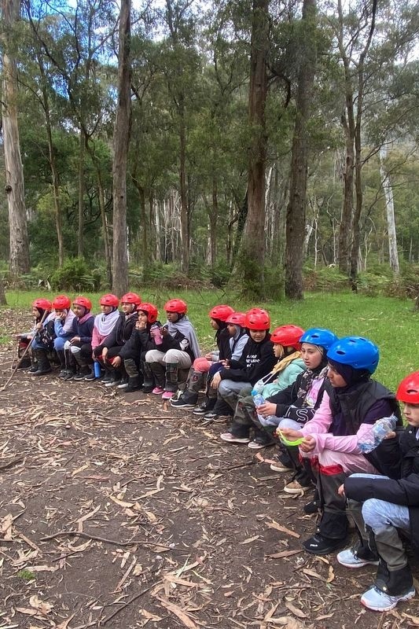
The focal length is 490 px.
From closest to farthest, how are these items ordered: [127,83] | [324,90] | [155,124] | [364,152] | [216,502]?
[216,502], [127,83], [324,90], [155,124], [364,152]

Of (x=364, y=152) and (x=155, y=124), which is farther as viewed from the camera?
(x=364, y=152)

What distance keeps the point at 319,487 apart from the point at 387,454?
546 millimetres

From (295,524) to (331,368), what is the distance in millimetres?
1183

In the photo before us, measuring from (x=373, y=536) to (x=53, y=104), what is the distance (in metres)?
20.5

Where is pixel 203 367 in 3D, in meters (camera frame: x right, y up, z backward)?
(-0.07, -0.63, -5.82)

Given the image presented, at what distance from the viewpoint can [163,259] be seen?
146 ft

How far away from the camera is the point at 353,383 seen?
10.7 ft

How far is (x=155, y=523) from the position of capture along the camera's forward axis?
3572 mm

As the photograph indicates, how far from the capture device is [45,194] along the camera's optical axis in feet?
88.4

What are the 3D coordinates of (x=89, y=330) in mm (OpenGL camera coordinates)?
(-1774, -238, -7266)

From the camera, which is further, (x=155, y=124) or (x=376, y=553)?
(x=155, y=124)

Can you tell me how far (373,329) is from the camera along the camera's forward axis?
10.2 m

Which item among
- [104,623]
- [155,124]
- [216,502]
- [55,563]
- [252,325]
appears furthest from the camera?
[155,124]

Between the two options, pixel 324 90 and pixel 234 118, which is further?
pixel 234 118

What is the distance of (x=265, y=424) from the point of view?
4.39m

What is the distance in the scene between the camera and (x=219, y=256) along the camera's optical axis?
40.0m

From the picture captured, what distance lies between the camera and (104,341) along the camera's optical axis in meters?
6.86

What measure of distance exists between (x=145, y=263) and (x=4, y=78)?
8.93m

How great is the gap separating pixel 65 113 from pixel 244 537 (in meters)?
19.4

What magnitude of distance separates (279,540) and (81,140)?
19.5 m

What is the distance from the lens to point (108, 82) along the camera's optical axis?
21047 mm

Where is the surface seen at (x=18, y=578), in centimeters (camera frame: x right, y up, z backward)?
(-116, -160, -300)
